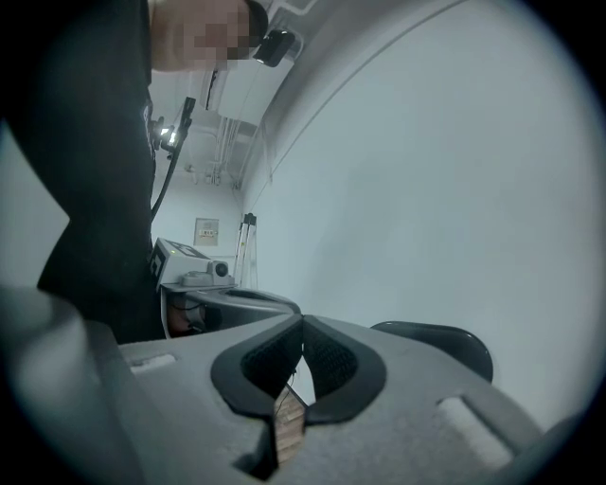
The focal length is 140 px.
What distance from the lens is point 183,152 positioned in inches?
84.72

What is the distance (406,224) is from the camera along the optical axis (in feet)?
1.24

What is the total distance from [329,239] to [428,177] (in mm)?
476

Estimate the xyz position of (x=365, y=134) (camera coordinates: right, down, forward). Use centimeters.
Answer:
(24.8, -44.3, 48.0)

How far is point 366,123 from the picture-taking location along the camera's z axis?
18.30 inches

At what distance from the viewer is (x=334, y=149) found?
2.088 ft

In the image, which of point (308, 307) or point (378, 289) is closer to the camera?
point (378, 289)

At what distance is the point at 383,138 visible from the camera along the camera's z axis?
41.5 cm

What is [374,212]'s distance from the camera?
477 millimetres

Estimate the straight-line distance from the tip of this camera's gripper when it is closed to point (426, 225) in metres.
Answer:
0.42

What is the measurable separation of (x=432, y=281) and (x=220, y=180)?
156.67 inches

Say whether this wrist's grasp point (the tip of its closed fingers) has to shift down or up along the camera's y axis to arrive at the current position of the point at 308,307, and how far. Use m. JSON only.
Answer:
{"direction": "down", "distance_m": 0.344}

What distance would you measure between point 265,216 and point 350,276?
123.8 centimetres

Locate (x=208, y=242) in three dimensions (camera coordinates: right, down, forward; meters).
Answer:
(-2.110, -0.012, 2.807)

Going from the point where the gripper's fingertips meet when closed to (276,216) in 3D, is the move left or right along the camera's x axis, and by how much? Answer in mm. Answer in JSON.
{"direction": "left", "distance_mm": 243}

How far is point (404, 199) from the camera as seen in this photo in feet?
1.25

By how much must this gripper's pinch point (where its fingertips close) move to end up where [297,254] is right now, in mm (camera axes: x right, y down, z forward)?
(-38, 25, 838)

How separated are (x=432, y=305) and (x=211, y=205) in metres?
3.80

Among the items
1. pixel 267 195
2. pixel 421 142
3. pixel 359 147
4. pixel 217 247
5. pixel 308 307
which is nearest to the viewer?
pixel 421 142

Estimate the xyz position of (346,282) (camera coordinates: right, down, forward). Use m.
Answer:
(0.179, 0.174, 0.593)

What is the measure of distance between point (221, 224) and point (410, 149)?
3.44 meters

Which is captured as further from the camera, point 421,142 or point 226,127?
point 226,127

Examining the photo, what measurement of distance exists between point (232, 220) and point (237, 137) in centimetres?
174.0

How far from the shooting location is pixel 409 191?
36.5 centimetres

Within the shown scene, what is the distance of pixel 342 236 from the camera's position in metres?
0.61

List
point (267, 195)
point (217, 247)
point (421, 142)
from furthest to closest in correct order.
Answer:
point (217, 247) → point (267, 195) → point (421, 142)

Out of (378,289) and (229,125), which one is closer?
(378,289)
